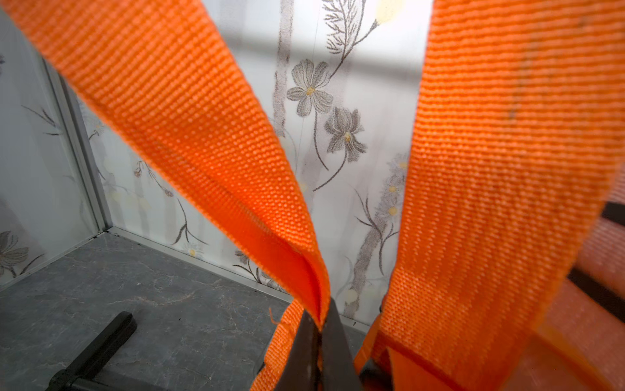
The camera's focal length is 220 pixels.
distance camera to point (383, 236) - 515 mm
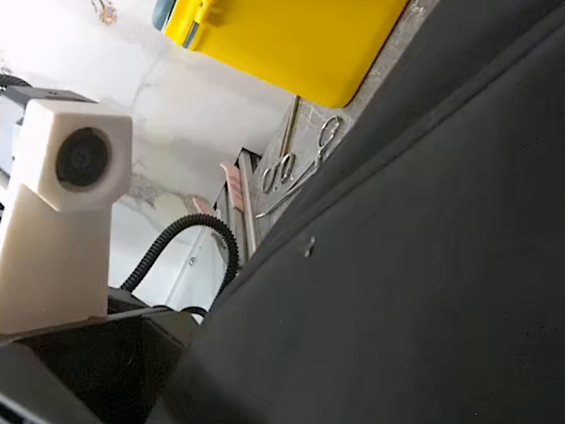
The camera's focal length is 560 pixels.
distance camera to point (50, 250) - 177 mm
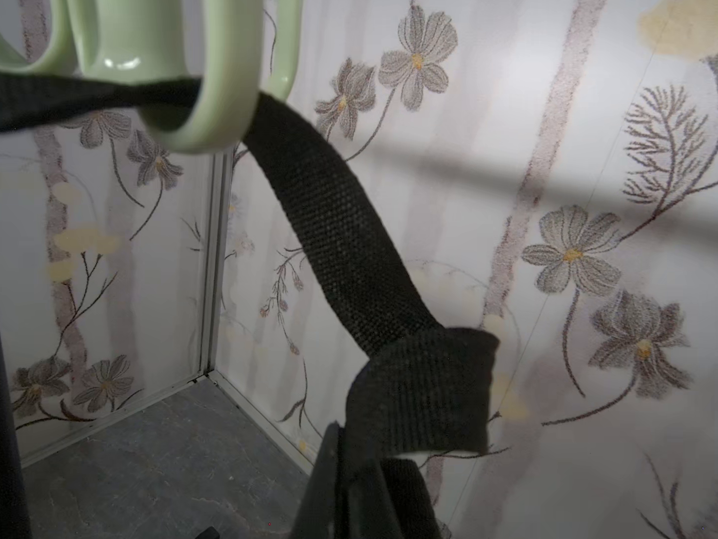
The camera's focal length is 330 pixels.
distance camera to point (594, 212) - 371 mm
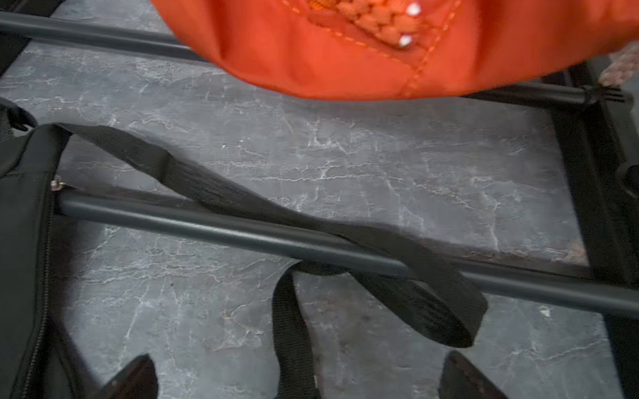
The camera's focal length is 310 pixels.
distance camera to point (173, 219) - 198 mm
